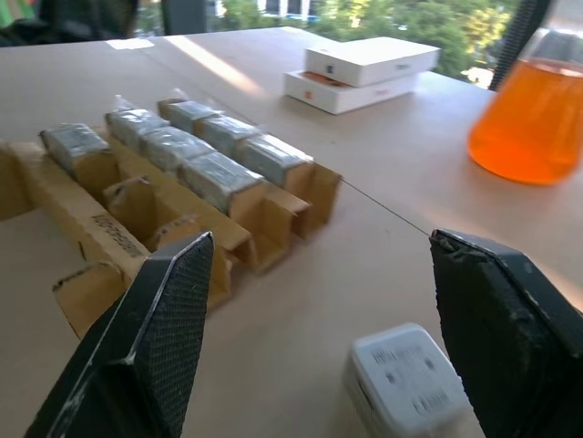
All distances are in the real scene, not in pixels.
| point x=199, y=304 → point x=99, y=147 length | 193mm |
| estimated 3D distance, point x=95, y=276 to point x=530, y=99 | 328mm |
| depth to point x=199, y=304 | 88mm |
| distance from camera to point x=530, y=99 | 283mm |
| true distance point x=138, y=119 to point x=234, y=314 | 171mm |
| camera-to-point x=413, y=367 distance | 149mm |
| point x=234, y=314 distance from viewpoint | 190mm |
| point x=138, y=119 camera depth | 270mm |
